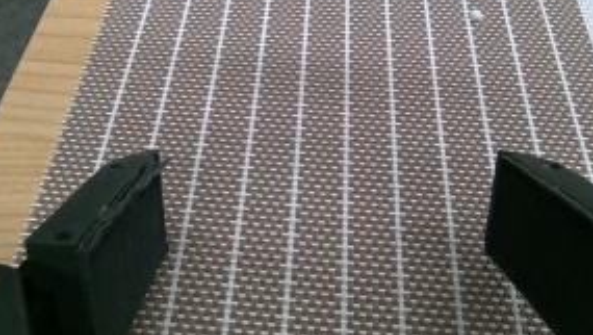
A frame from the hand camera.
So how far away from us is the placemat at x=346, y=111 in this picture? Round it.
Approximately 0.12 m
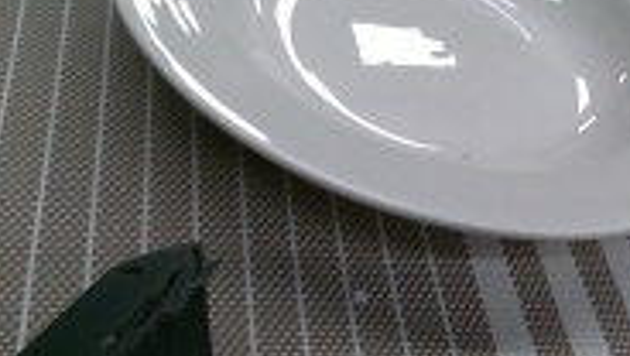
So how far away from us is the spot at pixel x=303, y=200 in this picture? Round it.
Approximately 0.21 m
